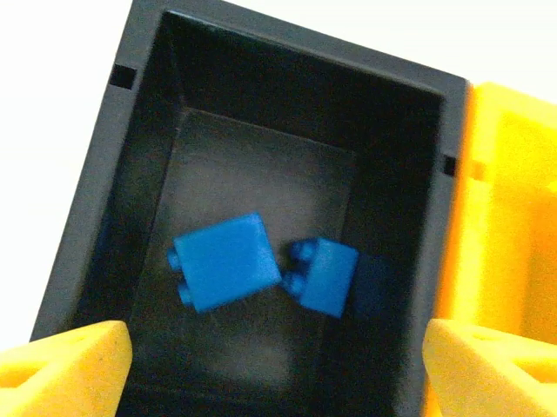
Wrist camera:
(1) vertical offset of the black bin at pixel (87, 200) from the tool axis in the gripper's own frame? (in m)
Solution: up by 0.033
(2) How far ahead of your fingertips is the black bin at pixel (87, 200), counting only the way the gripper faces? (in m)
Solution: 0.019
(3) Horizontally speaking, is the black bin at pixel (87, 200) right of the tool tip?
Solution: no
